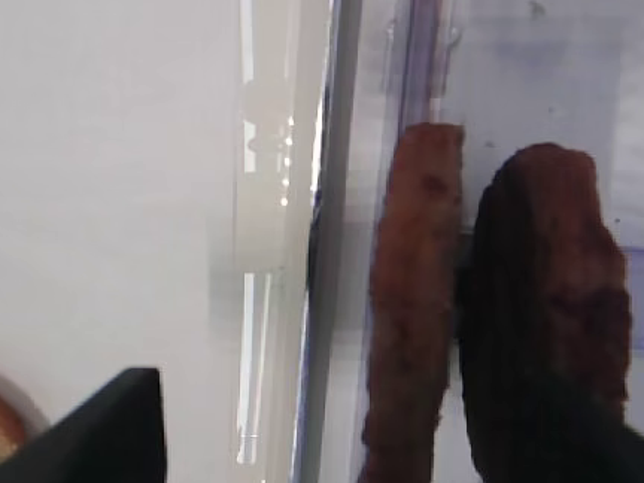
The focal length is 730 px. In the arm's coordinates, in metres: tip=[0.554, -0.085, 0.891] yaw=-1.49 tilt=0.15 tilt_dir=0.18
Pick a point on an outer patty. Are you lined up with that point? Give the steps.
Outer patty: pixel (552, 304)
Spot straight below the gripper: (338, 265)
Error right in the image ≈ 0.041 m
Error up in the image ≈ 0.015 m (as if seen from straight overhead; perspective puts the point's pixel below the landing spot)
Image right, in the arm's axes = (cos(yaw), sin(yaw)) = (cos(-1.49), sin(-1.49)) = (0.081, -0.997)
Image up, in the arm's axes = (-sin(yaw), cos(yaw)) = (0.997, 0.081)
Move = error right * image right + error up * image up = 0.041 * (0.081, -0.997) + 0.015 * (0.997, 0.081) = (0.018, -0.040) m
Target = tip + move = (0.554, -0.085) + (0.018, -0.040) = (0.572, -0.125) m
Distance to move = sqrt(0.018^2 + (-0.040)^2) = 0.044 m
Lined up (within 0.02 m)? 0.044 >= 0.02, so no
